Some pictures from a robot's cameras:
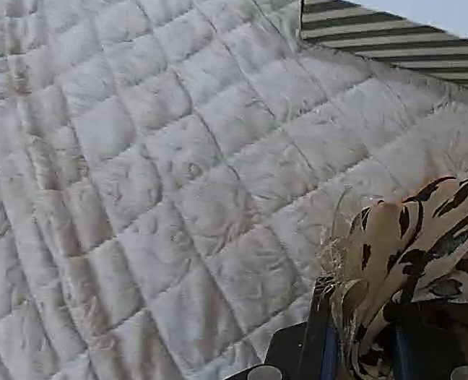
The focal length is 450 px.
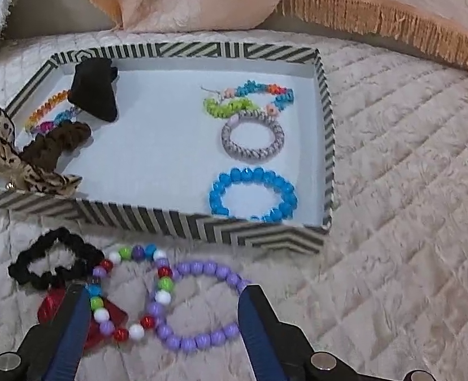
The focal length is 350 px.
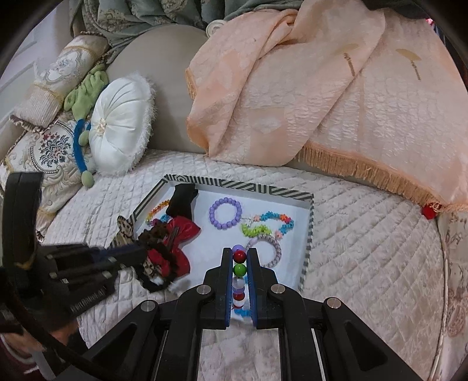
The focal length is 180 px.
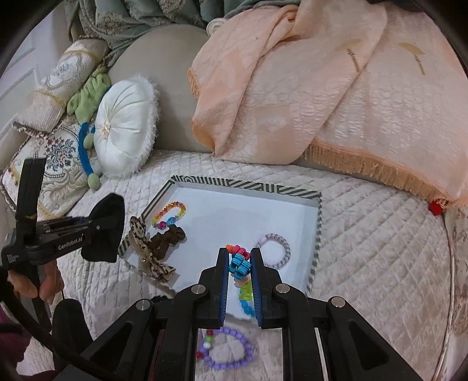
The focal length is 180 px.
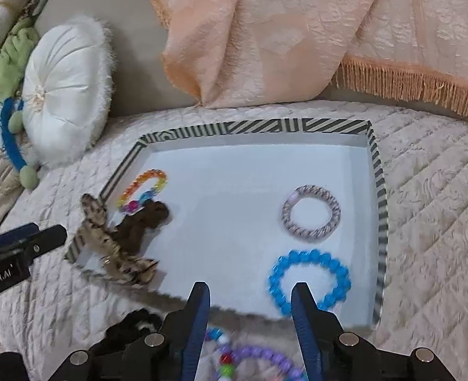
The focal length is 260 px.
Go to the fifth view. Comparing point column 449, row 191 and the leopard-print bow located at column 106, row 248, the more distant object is the leopard-print bow located at column 106, row 248.
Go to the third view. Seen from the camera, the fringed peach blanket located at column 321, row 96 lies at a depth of 25.6 centimetres.
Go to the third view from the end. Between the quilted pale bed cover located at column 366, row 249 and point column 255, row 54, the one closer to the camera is the quilted pale bed cover located at column 366, row 249.
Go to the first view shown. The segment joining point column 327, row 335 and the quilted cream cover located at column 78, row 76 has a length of 20.7 centimetres.
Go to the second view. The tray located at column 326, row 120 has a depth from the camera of 29.2 centimetres.
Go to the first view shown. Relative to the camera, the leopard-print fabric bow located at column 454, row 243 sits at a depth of 9.7 centimetres.
